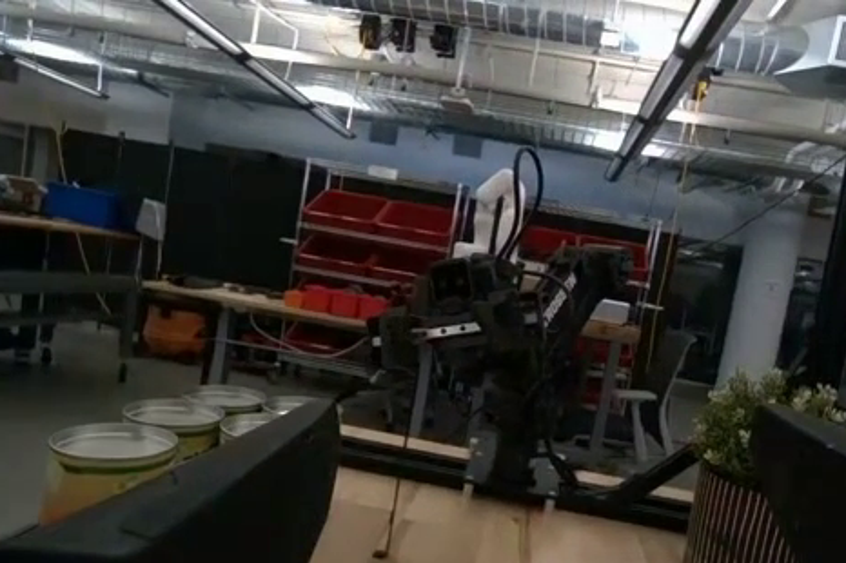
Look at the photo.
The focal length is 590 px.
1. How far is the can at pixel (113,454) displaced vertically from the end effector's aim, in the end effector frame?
Down 12.5 centimeters
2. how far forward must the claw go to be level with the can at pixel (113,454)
About 19.4 centimeters
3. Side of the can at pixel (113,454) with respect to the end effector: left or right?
Left
